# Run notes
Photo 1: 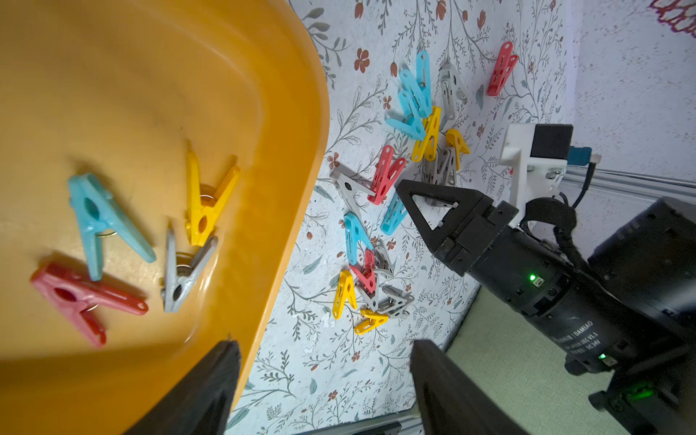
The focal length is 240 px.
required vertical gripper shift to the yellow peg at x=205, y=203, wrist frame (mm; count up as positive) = 23
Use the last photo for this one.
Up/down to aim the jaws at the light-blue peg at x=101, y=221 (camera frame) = up
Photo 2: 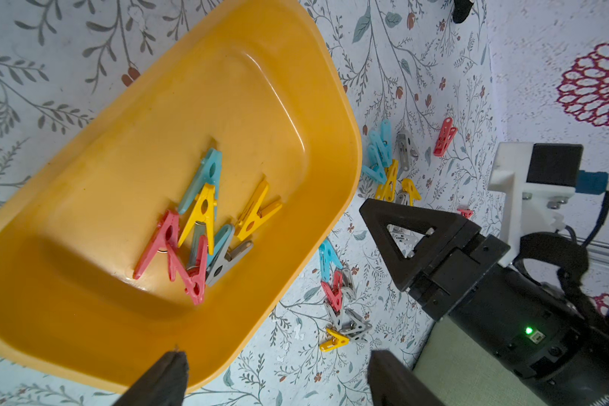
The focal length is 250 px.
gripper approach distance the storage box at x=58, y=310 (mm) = 52
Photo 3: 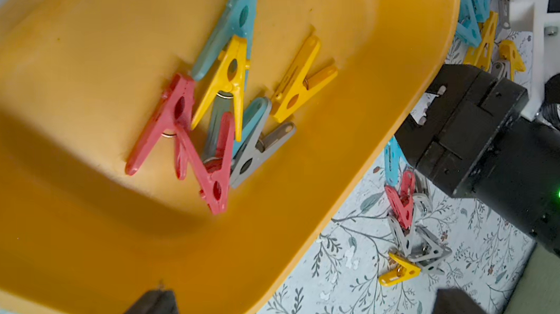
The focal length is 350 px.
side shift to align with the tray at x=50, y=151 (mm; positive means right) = -122
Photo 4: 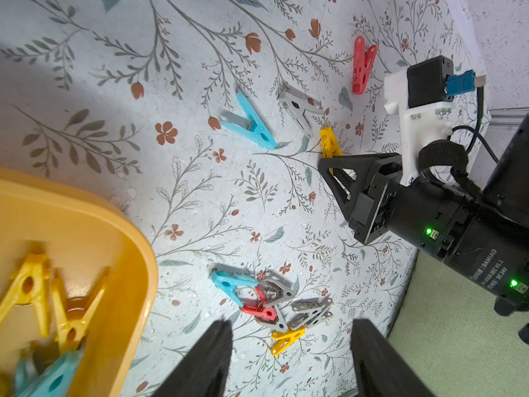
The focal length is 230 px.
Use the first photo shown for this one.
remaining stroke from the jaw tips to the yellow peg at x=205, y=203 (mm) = 83
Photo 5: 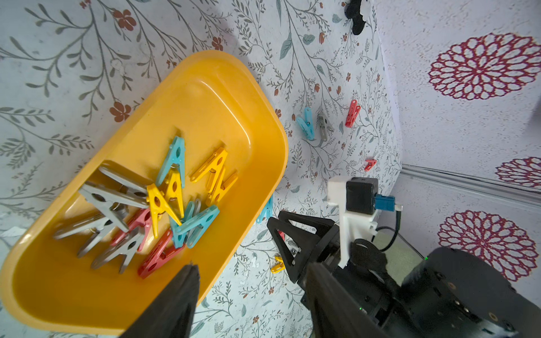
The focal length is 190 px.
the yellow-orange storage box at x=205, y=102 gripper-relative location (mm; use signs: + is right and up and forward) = -61, 52, 168
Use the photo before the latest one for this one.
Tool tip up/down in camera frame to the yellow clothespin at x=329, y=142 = up
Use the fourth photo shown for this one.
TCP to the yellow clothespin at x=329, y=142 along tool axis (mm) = 221
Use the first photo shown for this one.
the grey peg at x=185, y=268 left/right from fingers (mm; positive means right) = -98
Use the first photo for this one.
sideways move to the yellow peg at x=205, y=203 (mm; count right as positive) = -82
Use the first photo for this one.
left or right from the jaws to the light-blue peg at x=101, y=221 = left
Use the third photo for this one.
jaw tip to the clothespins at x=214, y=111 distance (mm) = 129
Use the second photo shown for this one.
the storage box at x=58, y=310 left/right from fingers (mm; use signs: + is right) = -137
